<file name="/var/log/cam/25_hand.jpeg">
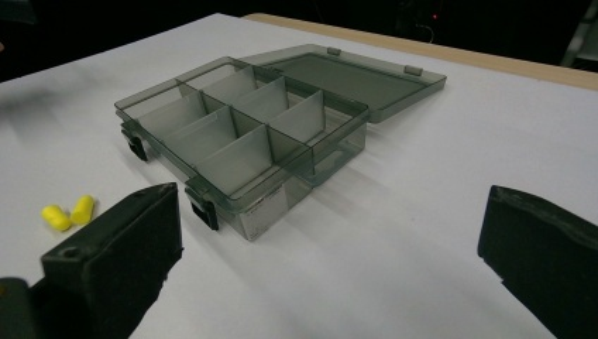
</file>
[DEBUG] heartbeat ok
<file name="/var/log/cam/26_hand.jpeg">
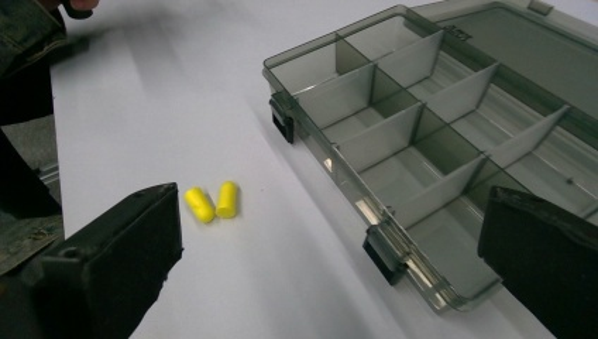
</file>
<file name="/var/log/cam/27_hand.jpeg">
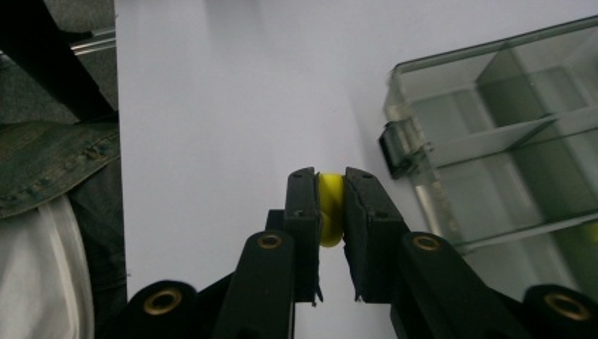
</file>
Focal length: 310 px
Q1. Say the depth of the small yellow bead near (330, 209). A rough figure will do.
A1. 0.09 metres

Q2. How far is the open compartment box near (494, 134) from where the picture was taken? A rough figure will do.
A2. 0.15 metres

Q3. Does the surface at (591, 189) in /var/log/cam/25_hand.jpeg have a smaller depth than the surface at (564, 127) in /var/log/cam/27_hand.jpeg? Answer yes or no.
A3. no

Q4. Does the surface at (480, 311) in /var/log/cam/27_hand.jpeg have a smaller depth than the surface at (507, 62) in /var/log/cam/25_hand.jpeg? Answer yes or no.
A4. yes

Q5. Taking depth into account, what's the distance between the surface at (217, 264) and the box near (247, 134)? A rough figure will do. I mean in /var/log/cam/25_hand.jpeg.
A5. 0.09 metres

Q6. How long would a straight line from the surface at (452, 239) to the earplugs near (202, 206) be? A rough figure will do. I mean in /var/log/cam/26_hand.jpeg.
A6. 0.15 metres

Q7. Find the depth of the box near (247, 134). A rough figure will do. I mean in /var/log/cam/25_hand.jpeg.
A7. 0.22 metres

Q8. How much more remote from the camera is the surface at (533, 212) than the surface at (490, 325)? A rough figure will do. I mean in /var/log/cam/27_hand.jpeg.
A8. 0.13 metres

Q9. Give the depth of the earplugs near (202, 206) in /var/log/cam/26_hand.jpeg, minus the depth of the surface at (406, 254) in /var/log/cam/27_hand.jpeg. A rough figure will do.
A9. 0.14 metres

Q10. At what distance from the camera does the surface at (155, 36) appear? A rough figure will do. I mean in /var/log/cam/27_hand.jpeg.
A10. 0.24 metres

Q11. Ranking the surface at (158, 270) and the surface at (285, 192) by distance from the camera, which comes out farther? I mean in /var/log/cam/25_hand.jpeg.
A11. the surface at (285, 192)

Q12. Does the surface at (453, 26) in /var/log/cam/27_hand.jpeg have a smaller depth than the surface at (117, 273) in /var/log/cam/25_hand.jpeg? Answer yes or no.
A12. no

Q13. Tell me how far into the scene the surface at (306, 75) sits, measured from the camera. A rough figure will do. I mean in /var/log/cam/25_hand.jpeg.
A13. 0.37 metres

